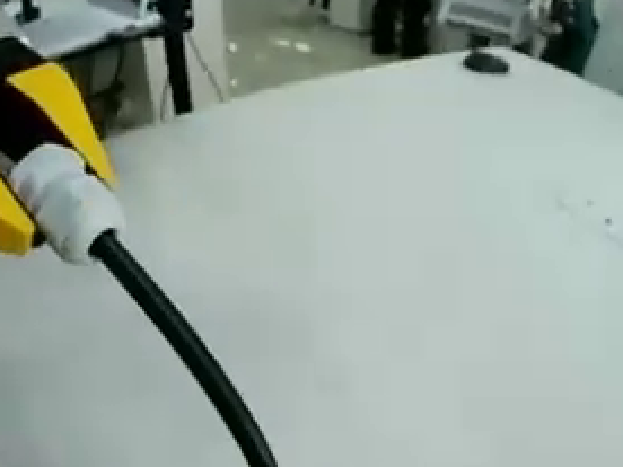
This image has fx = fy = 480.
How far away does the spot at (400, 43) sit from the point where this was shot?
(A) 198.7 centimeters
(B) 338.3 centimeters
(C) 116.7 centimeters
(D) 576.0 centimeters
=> (B) 338.3 centimeters
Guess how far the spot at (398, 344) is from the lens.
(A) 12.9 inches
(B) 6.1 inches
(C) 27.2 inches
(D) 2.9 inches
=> (A) 12.9 inches
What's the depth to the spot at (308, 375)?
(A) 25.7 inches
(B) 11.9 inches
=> (B) 11.9 inches
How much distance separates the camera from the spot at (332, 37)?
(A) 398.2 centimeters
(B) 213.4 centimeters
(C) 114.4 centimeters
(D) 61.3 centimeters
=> (A) 398.2 centimeters
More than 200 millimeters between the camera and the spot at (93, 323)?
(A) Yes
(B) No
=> (A) Yes
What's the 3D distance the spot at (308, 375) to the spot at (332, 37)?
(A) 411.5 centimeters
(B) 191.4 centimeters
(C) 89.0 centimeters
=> (A) 411.5 centimeters
